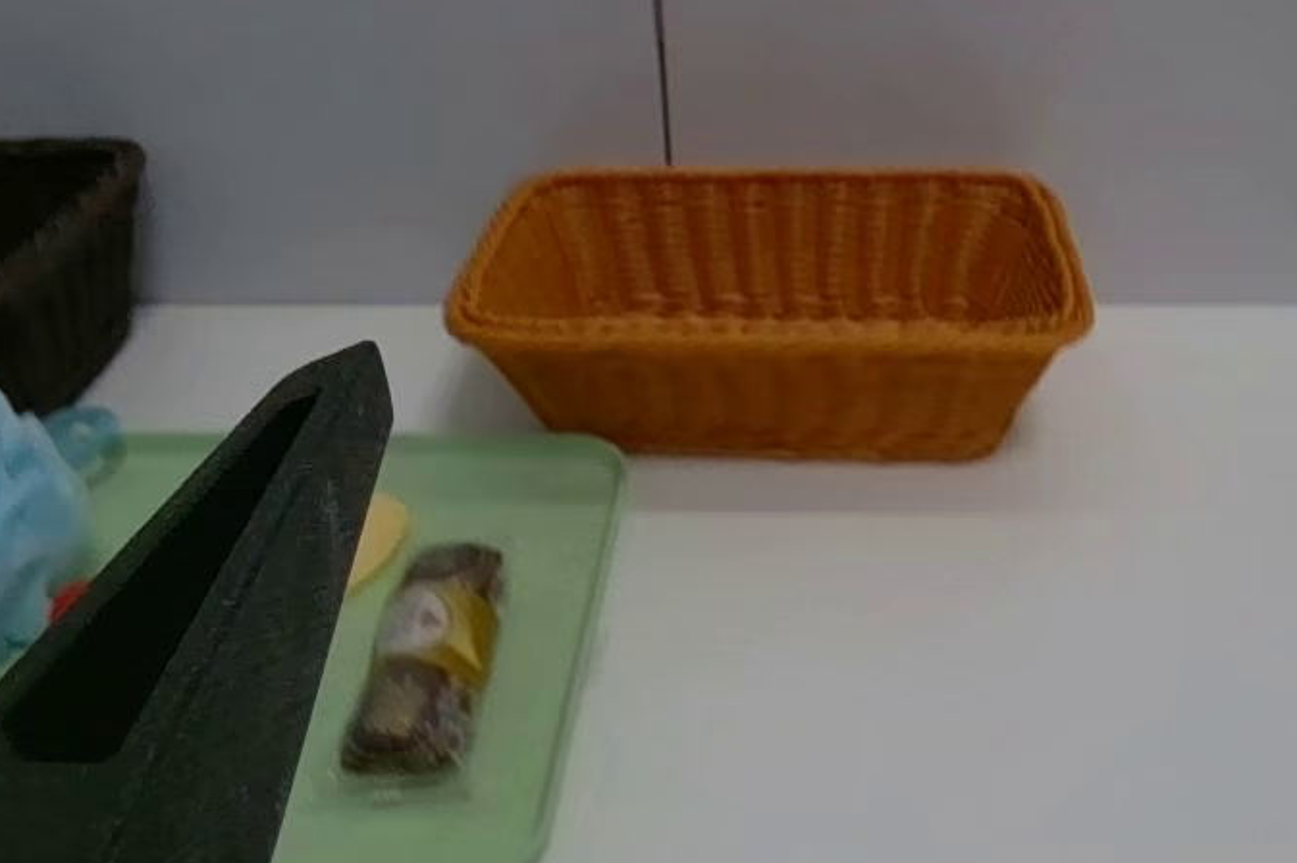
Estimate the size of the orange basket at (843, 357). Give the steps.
Actual span: about 28.4 cm
Edge pixels: (447, 312), (1091, 317)
Span in pixels = sqrt((1091 - 447)^2 + (317 - 312)^2) = 644 px
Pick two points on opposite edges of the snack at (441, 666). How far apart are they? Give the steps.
Actual span: about 4.2 cm
Edge pixels: (376, 646), (486, 680)
Span in pixels = sqrt((486 - 376)^2 + (680 - 646)^2) = 115 px
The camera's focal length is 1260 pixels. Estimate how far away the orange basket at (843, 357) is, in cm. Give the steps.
Distance = focal length * actual span / span in pixels = 1260 * 28.4 / 644 = 55.6 cm
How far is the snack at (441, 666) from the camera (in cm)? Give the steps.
Distance = focal length * actual span / span in pixels = 1260 * 4.2 / 115 = 46.0 cm
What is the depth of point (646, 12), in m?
0.660
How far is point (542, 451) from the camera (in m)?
0.609
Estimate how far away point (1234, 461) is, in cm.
60.5
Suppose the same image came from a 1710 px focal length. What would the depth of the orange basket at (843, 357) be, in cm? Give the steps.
Distance = focal length * actual span / span in pixels = 1710 * 28.4 / 644 = 75.4 cm
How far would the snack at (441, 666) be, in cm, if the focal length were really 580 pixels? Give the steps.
Distance = focal length * actual span / span in pixels = 580 * 4.2 / 115 = 21.2 cm
